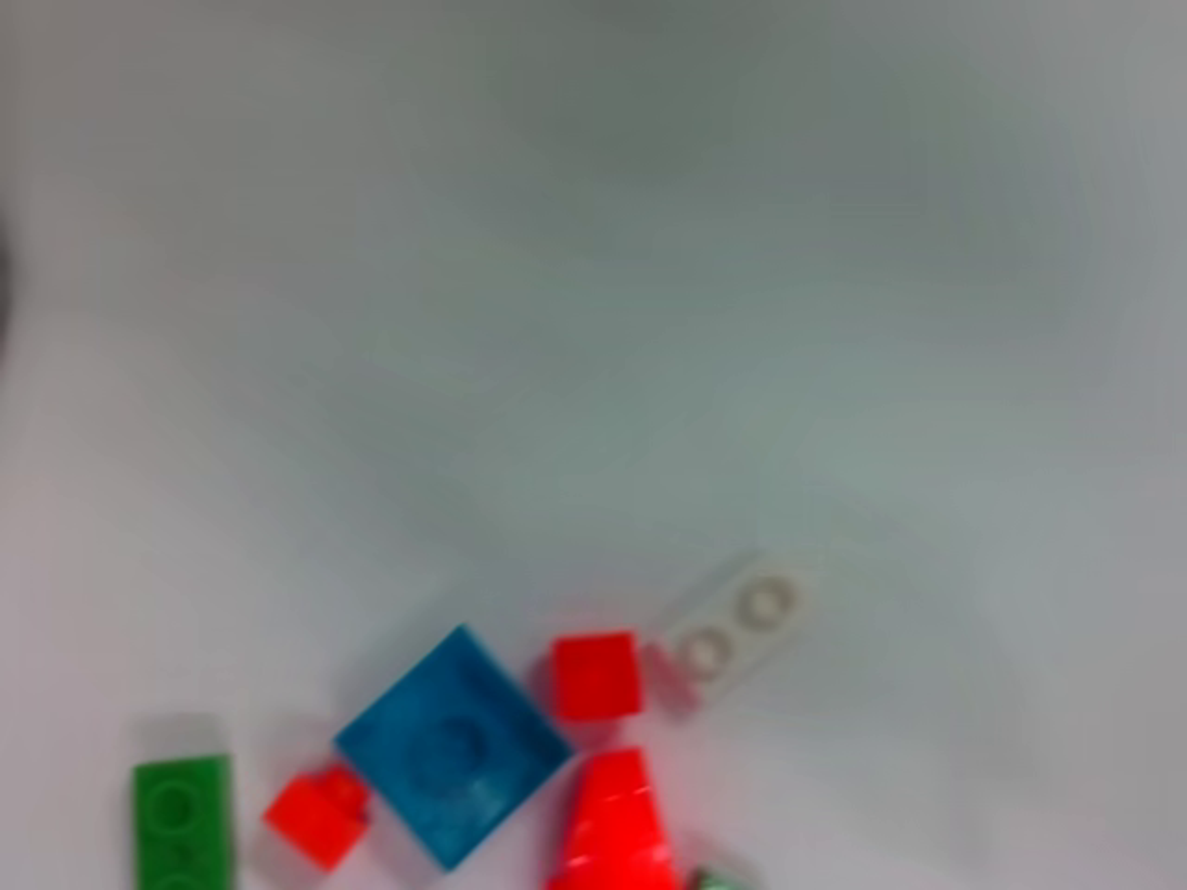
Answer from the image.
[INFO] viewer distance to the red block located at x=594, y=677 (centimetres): 20.9
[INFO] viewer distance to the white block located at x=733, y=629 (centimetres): 21.5
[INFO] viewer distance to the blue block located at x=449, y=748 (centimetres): 20.6
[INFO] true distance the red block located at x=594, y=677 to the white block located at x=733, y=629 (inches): 1.1
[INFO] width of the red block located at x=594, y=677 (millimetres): 17
